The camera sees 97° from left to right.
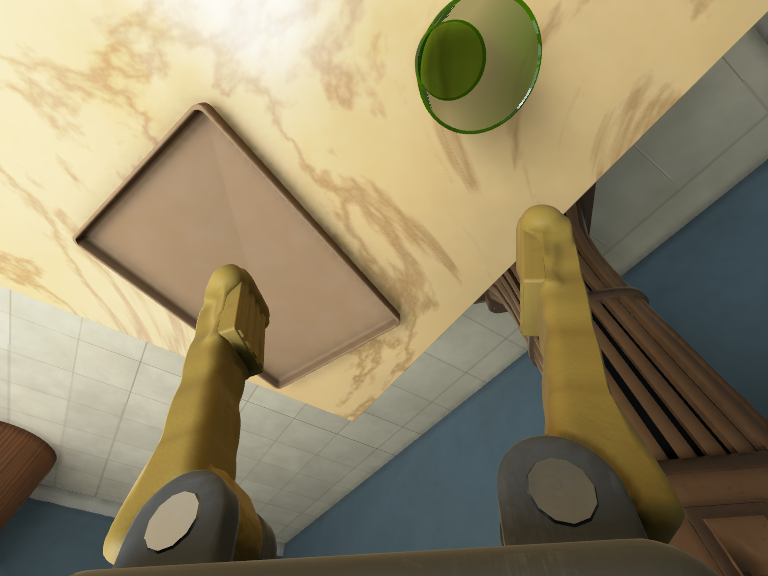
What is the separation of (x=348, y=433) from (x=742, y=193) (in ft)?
7.19

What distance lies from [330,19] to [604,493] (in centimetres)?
33.0

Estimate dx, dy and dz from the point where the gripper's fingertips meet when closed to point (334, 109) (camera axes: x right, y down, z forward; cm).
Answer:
(-4.3, -14.9, 16.6)

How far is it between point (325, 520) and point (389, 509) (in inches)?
38.40

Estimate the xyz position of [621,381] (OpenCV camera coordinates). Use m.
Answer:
(0.435, 0.171, 0.626)

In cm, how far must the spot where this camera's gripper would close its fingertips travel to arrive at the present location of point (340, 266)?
25.9

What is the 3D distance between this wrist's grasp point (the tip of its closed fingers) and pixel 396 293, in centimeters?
28.0

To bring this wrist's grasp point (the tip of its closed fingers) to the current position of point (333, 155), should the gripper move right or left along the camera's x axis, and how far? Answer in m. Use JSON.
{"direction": "left", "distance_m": 0.047}

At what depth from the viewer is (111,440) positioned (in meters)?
2.28

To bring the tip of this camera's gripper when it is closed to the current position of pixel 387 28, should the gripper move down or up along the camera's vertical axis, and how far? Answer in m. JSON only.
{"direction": "up", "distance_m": 0.195}

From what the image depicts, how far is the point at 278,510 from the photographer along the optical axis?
2.85 meters

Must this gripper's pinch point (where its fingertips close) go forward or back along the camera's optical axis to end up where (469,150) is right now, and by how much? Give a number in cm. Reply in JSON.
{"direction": "forward", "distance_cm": 18.3}

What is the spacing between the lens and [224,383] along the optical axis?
0.319ft

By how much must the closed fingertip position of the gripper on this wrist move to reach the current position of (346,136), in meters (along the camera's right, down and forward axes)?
(-0.033, -0.130, 0.178)

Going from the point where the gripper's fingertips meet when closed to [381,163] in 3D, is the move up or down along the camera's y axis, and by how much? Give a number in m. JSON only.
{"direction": "up", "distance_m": 0.111}

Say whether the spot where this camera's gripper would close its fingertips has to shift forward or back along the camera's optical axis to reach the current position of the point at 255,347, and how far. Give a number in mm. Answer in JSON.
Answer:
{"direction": "back", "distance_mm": 20}

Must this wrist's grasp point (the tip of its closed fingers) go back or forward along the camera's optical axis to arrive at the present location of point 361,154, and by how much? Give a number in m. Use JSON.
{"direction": "forward", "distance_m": 0.187}

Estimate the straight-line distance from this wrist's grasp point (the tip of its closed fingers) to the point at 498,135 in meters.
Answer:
0.24

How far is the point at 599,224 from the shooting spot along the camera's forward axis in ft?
4.40

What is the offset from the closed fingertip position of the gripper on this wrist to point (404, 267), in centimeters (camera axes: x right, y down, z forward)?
(2.5, -1.5, 25.8)
